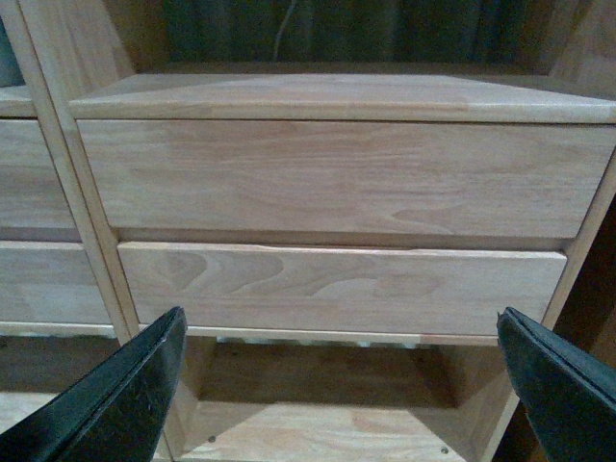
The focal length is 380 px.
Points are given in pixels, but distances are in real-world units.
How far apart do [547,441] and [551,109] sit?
375 millimetres

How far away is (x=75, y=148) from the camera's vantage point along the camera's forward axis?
40.7 centimetres

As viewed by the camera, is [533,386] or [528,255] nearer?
[533,386]

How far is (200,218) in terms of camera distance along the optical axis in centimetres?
44.7

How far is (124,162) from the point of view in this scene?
1.353ft

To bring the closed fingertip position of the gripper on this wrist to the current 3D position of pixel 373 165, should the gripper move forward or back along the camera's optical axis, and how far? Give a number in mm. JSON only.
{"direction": "forward", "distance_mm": 300}

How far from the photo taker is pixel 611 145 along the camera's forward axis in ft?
1.240

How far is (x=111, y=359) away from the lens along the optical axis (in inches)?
3.08

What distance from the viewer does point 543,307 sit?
0.494 m

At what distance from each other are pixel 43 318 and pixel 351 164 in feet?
1.644

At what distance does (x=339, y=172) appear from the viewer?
406mm

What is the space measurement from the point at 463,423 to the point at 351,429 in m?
0.240

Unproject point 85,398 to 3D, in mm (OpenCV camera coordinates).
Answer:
(-39, 29, 67)

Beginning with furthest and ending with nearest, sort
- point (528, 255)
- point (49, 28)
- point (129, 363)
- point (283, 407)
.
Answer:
1. point (283, 407)
2. point (528, 255)
3. point (49, 28)
4. point (129, 363)

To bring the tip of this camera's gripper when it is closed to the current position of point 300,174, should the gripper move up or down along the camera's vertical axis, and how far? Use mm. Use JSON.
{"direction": "up", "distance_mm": 87}

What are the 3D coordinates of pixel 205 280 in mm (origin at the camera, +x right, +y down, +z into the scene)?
(-133, 59, 499)

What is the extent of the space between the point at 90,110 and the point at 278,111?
19.1cm

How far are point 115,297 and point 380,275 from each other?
1.177 feet

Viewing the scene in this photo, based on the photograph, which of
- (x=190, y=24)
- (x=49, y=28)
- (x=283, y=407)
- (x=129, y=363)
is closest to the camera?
(x=129, y=363)

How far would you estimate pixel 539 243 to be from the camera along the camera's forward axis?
45.4cm

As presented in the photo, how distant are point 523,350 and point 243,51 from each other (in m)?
0.766

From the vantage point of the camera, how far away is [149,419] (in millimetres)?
82

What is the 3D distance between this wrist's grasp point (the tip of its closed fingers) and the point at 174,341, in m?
0.041

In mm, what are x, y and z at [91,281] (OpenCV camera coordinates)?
(-290, 62, 511)

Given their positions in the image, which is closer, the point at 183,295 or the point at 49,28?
the point at 49,28

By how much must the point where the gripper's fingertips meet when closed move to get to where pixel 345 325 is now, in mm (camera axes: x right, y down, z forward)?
(43, 102, 430)

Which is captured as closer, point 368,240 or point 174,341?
point 174,341
